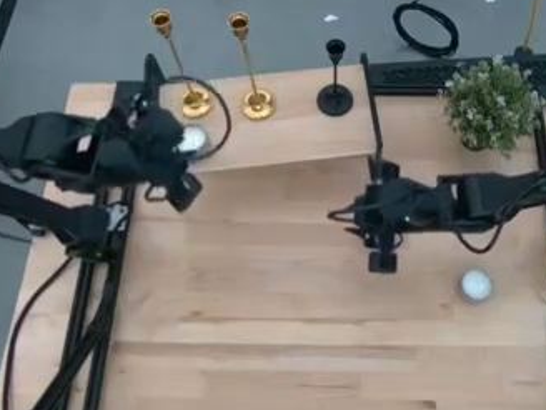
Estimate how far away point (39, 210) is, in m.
0.843
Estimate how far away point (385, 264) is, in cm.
82.0
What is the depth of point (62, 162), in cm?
60.3
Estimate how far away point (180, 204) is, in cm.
74.3
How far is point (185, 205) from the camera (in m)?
0.746
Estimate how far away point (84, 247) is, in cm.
90.8
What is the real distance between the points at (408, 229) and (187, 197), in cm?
32.7
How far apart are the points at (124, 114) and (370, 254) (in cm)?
41.7
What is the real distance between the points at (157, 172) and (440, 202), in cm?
37.0
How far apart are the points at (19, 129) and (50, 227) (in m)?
0.305
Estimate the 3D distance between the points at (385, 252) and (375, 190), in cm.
9.8
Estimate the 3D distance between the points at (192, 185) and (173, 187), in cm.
2.8
